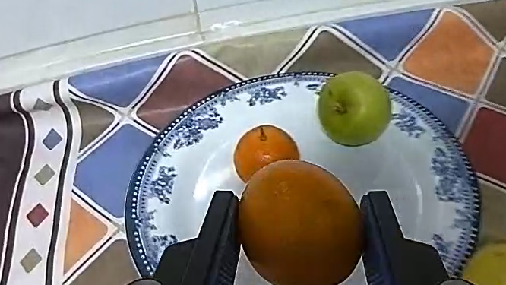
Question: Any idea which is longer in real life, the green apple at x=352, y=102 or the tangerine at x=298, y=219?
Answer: The green apple

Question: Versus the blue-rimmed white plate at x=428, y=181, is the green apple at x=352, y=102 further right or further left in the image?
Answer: Left

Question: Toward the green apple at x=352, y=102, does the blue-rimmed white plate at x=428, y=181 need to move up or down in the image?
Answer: Up

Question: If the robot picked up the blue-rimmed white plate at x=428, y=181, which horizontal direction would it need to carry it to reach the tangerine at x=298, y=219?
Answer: Left

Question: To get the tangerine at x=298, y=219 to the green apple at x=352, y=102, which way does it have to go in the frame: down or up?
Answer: Up

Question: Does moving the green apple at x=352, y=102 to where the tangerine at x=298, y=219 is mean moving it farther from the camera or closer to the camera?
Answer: Closer

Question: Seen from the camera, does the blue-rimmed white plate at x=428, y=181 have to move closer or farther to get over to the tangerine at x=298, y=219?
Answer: Closer

